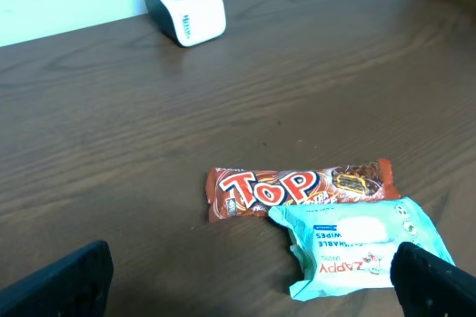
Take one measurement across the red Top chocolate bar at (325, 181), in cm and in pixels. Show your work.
Physical size ≈ 17.0 cm
Opposite edges: (207, 195), (391, 174)
Apparent size = √((391 − 207)² + (195 − 174)²) = 185 px
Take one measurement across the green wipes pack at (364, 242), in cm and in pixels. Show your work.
Physical size ≈ 11.0 cm
Opposite edges: (293, 253), (437, 232)
Apparent size = √((437 − 293)² + (253 − 232)²) = 146 px
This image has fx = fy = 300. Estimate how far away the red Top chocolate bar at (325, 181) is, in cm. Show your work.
Distance = focal length × physical size / apparent size = 300 × 17.0 / 185 = 27.6 cm
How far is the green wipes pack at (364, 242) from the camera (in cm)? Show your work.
Distance = focal length × physical size / apparent size = 300 × 11.0 / 146 = 22.6 cm
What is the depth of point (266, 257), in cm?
23.4
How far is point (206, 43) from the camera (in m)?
0.456
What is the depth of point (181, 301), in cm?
21.1
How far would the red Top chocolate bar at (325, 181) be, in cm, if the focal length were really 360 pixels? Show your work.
Distance = focal length × physical size / apparent size = 360 × 17.0 / 185 = 33.1 cm
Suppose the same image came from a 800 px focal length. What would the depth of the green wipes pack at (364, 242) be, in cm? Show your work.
Distance = focal length × physical size / apparent size = 800 × 11.0 / 146 = 60.3 cm
